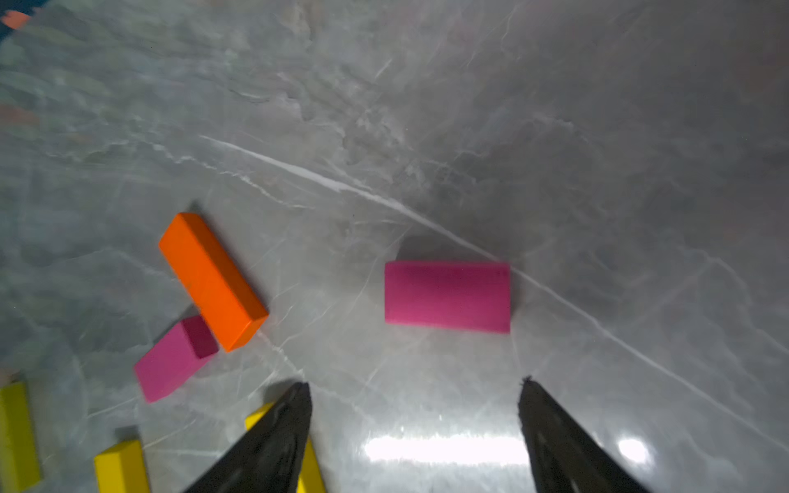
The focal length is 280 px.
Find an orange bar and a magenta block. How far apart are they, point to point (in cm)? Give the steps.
Orange bar: pixel (234, 312), depth ~ 17.2 cm
Magenta block: pixel (456, 295), depth ~ 13.0 cm
Difference in the image plane ~ 13.1 cm
Depth difference = 17.2 - 13.0 = 4.2 cm
Distance = sqrt(difference in the image plane**2 + depth difference**2) = sqrt(13.1**2 + 4.2**2) = 13.8 cm
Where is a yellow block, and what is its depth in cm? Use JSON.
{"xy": [119, 463], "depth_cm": 20.5}
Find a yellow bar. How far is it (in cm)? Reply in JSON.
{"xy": [310, 468], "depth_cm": 16.2}
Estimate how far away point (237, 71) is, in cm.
19.0
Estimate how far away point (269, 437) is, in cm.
8.2
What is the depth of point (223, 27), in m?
0.194
